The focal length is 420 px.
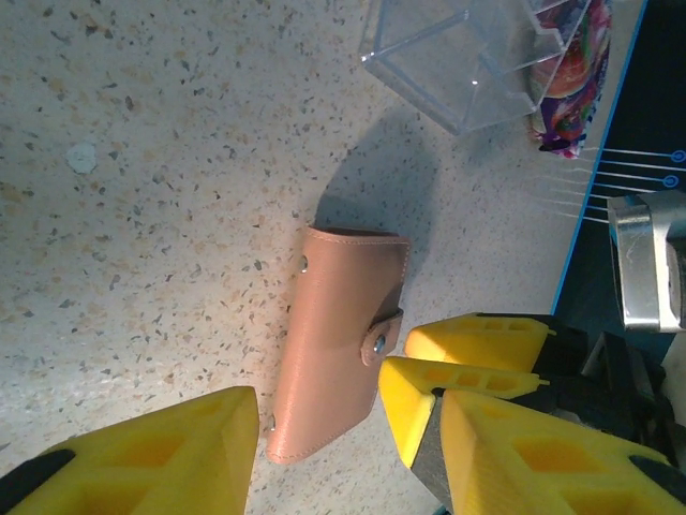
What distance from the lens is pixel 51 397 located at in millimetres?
120

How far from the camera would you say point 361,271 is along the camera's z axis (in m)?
0.184

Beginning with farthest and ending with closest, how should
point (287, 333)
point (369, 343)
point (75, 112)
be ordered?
point (369, 343)
point (287, 333)
point (75, 112)

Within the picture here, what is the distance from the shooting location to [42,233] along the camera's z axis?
108 millimetres

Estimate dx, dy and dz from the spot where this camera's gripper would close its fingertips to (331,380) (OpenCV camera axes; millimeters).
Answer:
(-6, 22, 97)

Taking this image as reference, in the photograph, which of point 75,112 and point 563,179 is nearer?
point 75,112

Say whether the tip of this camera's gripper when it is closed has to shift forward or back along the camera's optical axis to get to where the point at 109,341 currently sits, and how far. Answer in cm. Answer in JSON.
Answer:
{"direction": "forward", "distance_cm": 3.5}

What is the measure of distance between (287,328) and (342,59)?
118 millimetres

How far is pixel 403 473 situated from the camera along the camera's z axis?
1.115 ft

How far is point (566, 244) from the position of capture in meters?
0.590

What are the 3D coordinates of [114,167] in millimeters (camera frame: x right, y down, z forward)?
(-65, -25, 117)

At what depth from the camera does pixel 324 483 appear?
24.7cm

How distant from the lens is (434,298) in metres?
0.300

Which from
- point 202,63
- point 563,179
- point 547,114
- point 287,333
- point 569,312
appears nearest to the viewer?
point 202,63

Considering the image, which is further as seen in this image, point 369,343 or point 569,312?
point 569,312

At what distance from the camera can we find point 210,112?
135 millimetres

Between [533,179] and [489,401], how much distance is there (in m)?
0.371

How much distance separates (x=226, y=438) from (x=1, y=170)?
3.32 inches

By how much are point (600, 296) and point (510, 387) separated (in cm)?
60.2

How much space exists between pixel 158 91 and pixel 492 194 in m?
0.275

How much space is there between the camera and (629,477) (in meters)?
0.058

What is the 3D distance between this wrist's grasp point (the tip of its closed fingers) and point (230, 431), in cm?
2.8

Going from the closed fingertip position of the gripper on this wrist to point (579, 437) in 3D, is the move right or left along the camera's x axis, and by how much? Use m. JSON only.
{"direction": "right", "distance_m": 0.038}

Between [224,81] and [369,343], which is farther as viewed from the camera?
[369,343]

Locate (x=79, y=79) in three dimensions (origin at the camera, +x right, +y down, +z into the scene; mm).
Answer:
(-67, -45, 105)

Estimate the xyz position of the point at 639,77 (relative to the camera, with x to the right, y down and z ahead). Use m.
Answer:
(0.446, -0.269, 0.621)

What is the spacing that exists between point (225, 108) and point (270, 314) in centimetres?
8.5
